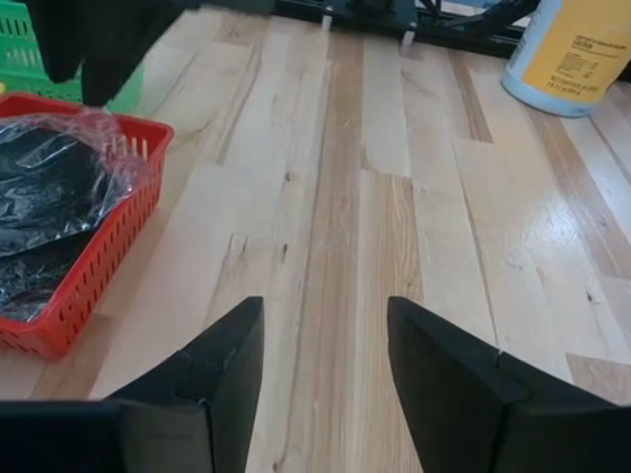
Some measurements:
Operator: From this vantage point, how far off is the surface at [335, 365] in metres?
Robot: roughly 0.236 metres
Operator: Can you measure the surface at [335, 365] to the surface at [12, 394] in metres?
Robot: roughly 0.162 metres
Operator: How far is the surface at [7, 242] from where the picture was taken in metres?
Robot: roughly 0.212 metres
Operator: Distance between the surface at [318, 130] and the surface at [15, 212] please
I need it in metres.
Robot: roughly 0.253 metres
